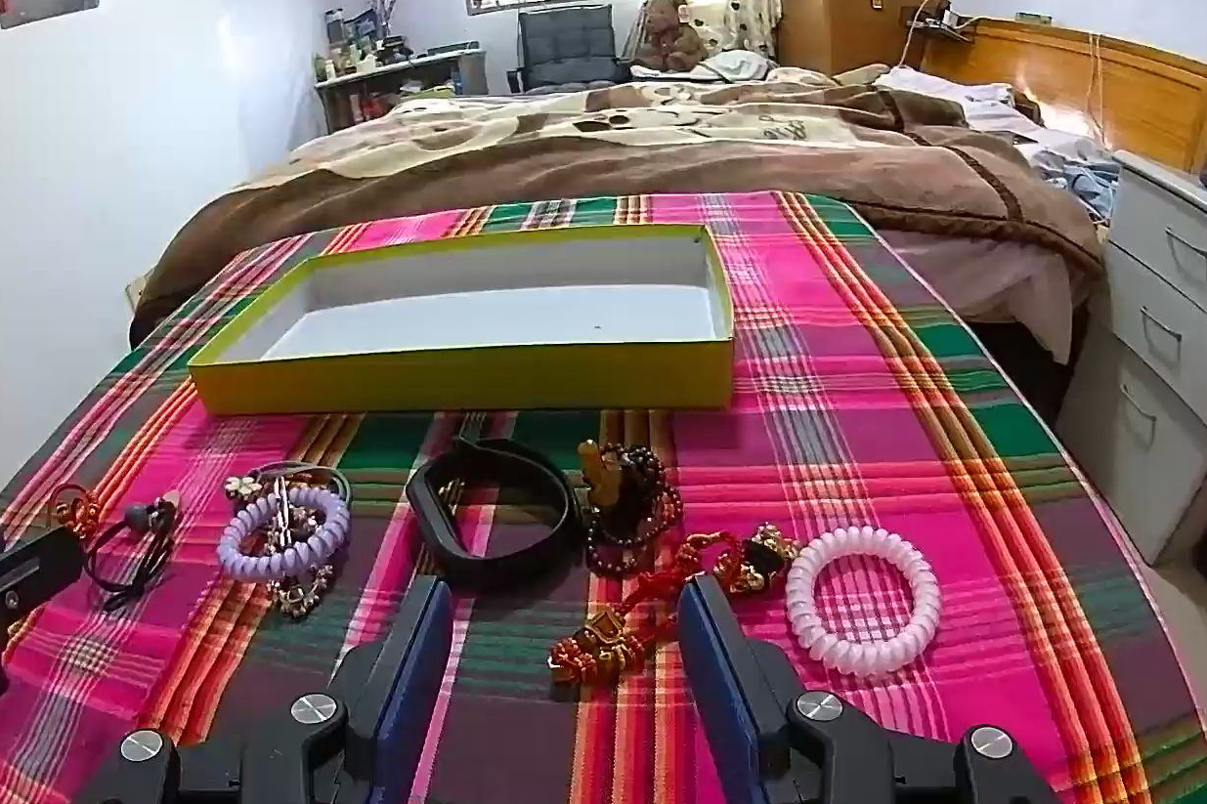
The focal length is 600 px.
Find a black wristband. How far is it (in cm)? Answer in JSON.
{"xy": [502, 462], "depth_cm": 22.3}
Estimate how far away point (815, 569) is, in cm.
17.3
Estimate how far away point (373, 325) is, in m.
0.358
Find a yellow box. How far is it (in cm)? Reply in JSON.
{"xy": [562, 317], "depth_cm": 33.3}
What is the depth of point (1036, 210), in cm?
68.0
